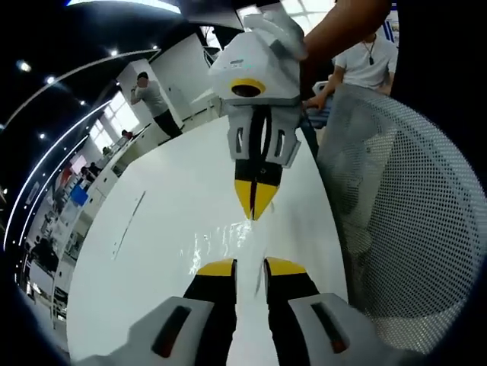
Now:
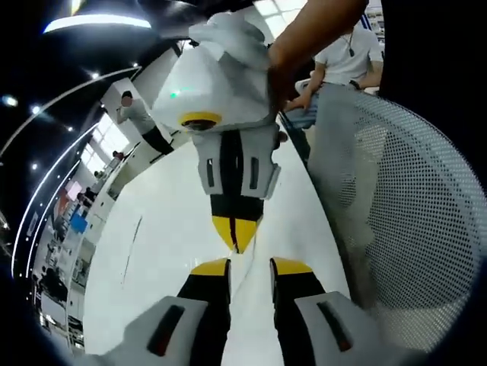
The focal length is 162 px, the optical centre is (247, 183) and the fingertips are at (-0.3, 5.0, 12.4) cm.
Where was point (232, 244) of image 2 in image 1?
[249, 210]
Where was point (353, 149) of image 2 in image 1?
[361, 154]
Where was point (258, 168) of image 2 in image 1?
[283, 139]
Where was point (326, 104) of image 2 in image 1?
[341, 98]
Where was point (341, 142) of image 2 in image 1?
[350, 139]
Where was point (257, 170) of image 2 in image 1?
[282, 141]
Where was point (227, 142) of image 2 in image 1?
[258, 116]
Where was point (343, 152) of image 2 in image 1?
[351, 151]
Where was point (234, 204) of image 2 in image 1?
[258, 169]
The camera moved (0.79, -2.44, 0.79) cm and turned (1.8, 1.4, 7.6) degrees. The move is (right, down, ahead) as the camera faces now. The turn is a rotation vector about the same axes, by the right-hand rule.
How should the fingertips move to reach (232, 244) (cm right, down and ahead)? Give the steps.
Same point in image 1: (249, 210)
Lens distortion: too large to triangulate
Estimated depth: about 17.0 cm
Right of the camera: about -1.8 cm
Down from the camera: about 6.8 cm
Offset = (right, down, depth) - fingertips = (-1.8, 6.8, 17.0) - (-0.3, 5.0, 12.4) = (-1.5, 1.8, 4.6) cm
If I closed now, would that point be between the fingertips? no
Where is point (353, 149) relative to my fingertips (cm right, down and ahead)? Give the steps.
Same point in image 1: (361, 154)
Lens distortion: too large to triangulate
Estimated depth: about 17.9 cm
Right of the camera: about 14.1 cm
Down from the camera: about -4.5 cm
Offset = (right, down, depth) - fingertips = (14.1, -4.5, 17.9) - (-0.3, 5.0, 12.4) = (14.4, -9.5, 5.5) cm
If I closed now, would that point be between the fingertips? no
